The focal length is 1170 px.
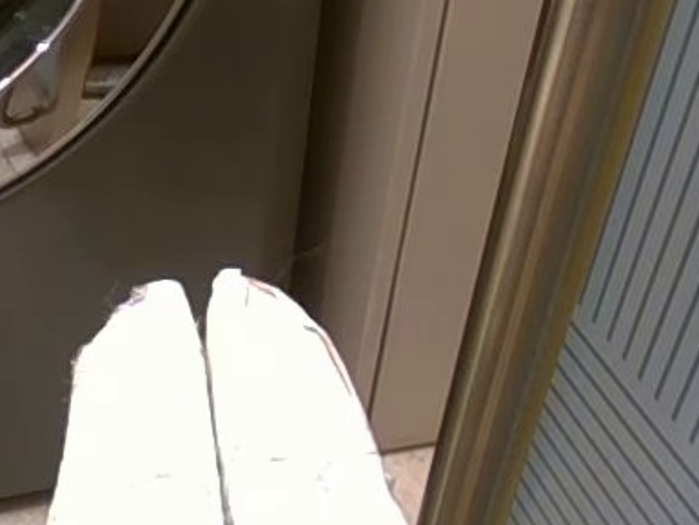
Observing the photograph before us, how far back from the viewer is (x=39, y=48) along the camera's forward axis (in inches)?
27.12

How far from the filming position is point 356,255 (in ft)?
2.97

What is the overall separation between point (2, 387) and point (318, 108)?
30.8 centimetres

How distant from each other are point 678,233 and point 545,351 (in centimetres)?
5.7

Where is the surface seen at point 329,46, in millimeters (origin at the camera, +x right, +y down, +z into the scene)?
(-18, -147, 835)

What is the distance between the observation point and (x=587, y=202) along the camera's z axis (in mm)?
374

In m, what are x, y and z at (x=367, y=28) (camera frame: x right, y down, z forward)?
(0.007, -0.154, 0.813)

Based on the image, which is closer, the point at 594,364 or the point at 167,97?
the point at 594,364

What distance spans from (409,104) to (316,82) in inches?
3.04

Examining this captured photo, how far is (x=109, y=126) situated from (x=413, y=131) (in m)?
0.21

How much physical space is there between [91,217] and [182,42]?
0.13 meters

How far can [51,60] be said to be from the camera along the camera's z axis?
27.45 inches

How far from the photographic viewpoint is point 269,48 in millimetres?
783

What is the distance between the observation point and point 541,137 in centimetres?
35.9

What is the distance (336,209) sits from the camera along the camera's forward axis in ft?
2.95

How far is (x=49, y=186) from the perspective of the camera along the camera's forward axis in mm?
756

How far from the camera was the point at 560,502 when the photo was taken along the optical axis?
1.466 ft

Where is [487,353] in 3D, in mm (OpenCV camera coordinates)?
(44, 31, 407)

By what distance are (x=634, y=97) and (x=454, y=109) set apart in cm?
47.5
